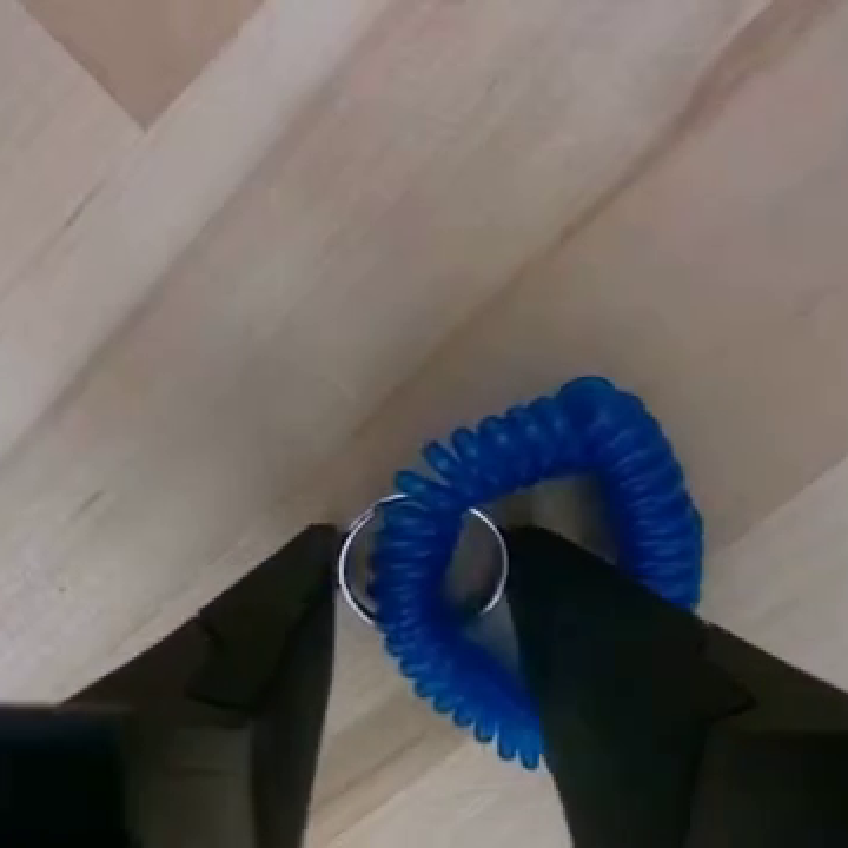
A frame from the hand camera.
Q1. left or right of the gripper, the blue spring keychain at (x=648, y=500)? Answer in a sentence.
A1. In the photo, the blue spring keychain at (x=648, y=500) is found to the right of the gripper.

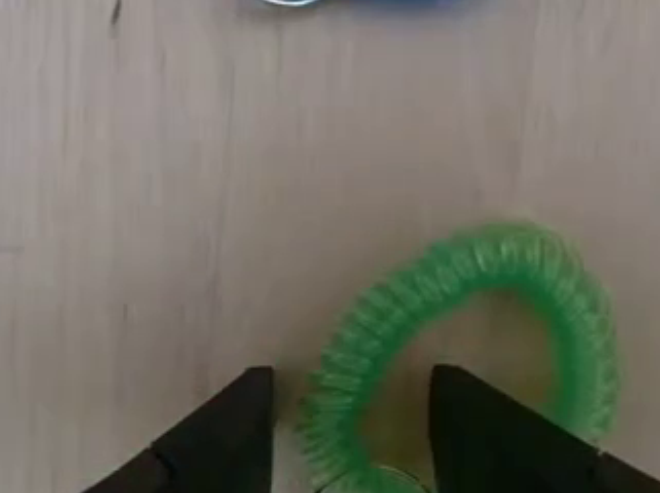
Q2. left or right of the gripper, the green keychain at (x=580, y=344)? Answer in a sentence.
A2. In the photo, the green keychain at (x=580, y=344) is found to the right of the gripper.

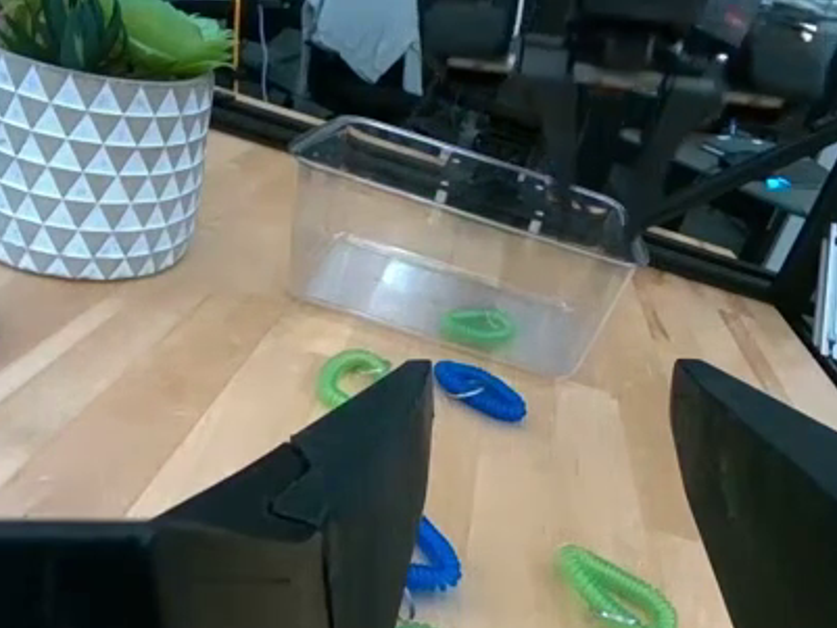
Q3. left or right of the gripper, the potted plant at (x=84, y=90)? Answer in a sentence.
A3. In the photo, the potted plant at (x=84, y=90) is found to the left of the gripper.

